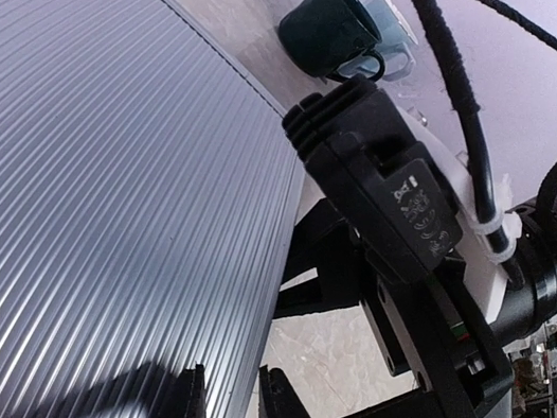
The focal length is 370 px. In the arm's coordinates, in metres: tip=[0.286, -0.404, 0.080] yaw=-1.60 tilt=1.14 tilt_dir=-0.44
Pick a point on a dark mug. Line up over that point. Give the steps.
Dark mug: at (329, 30)
Spot straight below the gripper: (209, 384)
Gap right in the picture ≈ 0.149 m
Gap up in the picture ≈ 0.314 m
Picture right, in the arm's axes = (cos(yaw), sin(yaw)) = (cos(-1.60), sin(-1.60)) = (-0.029, -1.000)
Picture up, in the arm's axes = (-sin(yaw), cos(yaw)) = (1.000, -0.029)
Move = gap right × picture right + gap up × picture up = 0.149 × (-0.029, -1.000) + 0.314 × (1.000, -0.029) = (0.310, -0.158) m
New position = tip + move = (0.286, -0.404) + (0.310, -0.158) = (0.596, -0.562) m
Distance to move = √(0.310² + (-0.158)²) = 0.348 m
Lined up already (within 0.02 m)? 0.348 ≥ 0.02, so no
